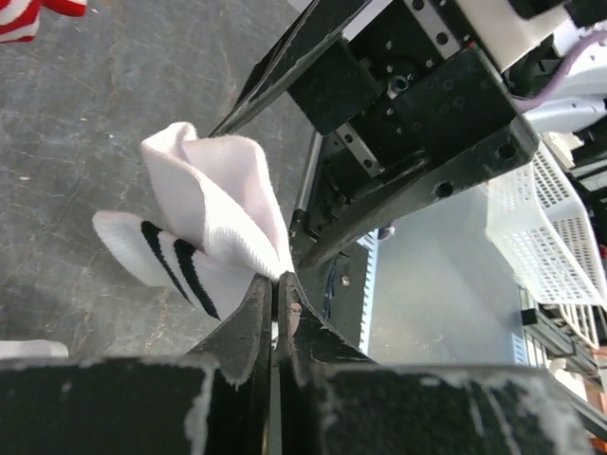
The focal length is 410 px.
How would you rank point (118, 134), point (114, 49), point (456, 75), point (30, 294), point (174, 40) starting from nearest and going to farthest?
point (456, 75) < point (30, 294) < point (118, 134) < point (114, 49) < point (174, 40)

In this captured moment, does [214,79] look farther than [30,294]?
Yes

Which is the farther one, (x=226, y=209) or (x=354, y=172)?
(x=354, y=172)

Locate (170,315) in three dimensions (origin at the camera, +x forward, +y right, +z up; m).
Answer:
(0.315, -0.105, -0.069)

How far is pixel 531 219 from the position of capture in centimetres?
68.2

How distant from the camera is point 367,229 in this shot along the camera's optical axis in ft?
0.70

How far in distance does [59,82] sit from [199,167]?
254 mm

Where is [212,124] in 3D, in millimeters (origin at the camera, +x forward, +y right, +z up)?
(419, -94, 106)

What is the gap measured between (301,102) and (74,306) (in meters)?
0.20

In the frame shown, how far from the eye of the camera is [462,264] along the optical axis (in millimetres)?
668

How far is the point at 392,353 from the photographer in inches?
18.67

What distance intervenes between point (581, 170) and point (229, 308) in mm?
4226

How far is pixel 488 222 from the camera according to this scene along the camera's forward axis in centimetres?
76.5

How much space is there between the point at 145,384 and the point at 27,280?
0.929 feet

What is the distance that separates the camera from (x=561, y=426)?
0.03 meters

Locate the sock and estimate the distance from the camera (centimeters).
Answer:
(205, 227), 13.4 centimeters

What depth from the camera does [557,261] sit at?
0.71 meters

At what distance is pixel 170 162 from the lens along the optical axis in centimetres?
14.1
